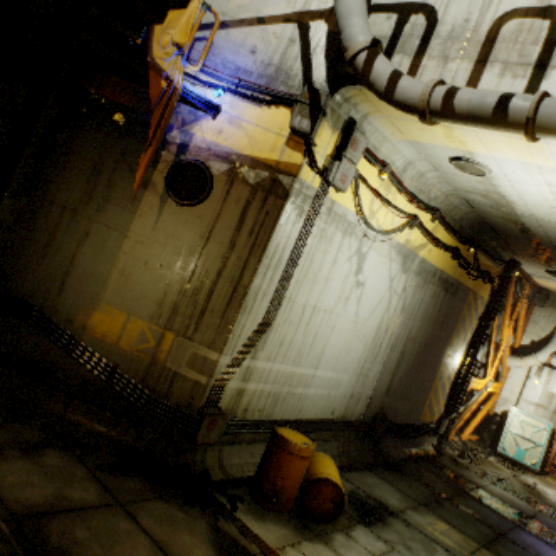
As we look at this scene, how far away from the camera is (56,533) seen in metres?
6.66

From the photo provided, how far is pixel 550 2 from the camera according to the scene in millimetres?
6999

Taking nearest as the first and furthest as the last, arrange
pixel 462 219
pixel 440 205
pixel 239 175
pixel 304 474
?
pixel 239 175 → pixel 304 474 → pixel 440 205 → pixel 462 219

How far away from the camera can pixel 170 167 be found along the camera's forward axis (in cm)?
931

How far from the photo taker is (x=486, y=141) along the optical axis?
893cm

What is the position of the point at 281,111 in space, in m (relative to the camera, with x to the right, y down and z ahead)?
(0.07, -2.93, 9.15)

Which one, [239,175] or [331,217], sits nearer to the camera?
[239,175]

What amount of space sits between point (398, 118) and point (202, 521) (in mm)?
7372

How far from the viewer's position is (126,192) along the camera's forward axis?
30.7 ft

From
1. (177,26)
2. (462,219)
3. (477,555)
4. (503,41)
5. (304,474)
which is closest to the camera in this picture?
(503,41)

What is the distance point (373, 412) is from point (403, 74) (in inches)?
373

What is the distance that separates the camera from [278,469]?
935cm

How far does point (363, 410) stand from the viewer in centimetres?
1397

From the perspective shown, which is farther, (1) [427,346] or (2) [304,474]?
(1) [427,346]

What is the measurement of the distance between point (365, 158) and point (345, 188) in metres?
0.93

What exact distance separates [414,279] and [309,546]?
7111mm

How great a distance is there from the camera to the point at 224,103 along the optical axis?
922 centimetres

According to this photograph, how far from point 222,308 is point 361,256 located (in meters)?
3.68

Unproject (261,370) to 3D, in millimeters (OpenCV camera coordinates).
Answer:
(-294, 1672, 10241)

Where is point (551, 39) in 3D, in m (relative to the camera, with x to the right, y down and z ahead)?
(3.72, -3.25, 6.89)

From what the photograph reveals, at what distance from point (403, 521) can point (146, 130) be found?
9167 mm

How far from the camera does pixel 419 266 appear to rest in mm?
13681
